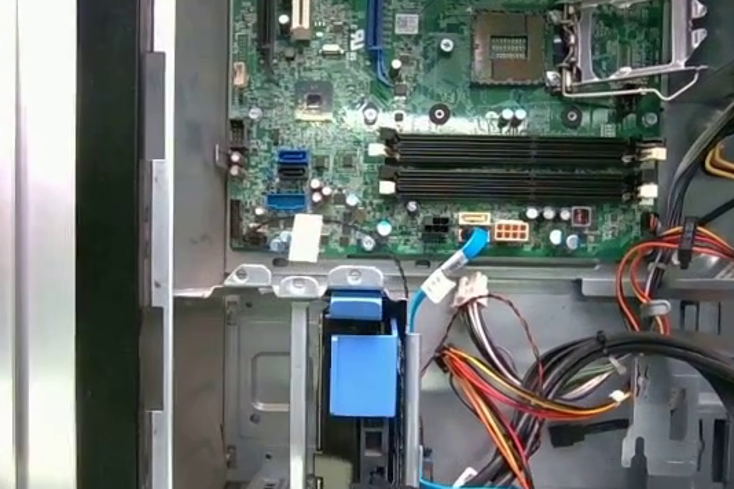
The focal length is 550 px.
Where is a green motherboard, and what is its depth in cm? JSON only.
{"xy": [403, 116], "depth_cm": 30.7}
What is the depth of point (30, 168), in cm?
33.4
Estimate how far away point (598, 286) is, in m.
0.312
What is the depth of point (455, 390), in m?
0.272
